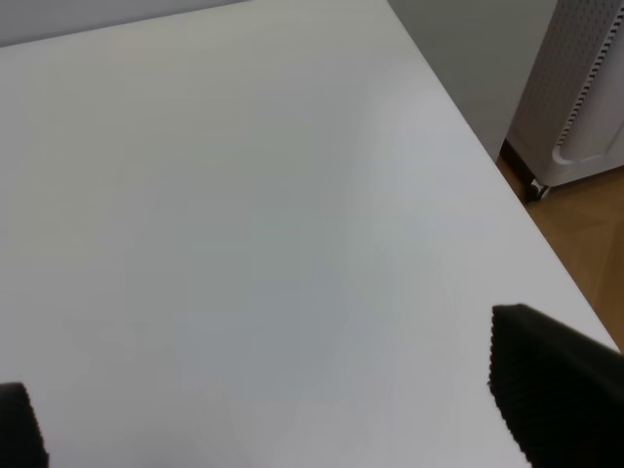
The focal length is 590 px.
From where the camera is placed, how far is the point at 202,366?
12.69 inches

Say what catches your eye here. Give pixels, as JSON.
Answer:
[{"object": "white appliance", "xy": [585, 89]}]

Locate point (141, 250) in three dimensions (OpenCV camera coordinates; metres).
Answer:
(-0.107, 0.008, 0.378)

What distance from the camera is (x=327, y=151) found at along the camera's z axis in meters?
0.429

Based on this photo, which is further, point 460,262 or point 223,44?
point 223,44

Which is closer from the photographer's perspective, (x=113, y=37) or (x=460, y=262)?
(x=460, y=262)

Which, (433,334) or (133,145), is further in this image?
(133,145)

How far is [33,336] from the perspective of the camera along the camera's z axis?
34.0 centimetres

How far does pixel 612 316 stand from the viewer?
1.216 m

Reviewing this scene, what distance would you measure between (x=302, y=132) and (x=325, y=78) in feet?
0.221

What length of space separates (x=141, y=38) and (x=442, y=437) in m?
0.427

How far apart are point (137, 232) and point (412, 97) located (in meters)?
0.234

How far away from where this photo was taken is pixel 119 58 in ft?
1.692

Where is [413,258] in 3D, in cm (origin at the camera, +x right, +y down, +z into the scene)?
(6.4, 1.3, 36.2)

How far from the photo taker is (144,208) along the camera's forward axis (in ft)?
1.319

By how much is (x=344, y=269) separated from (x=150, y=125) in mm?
205

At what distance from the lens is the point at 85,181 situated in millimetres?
421

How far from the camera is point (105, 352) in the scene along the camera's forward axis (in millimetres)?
331
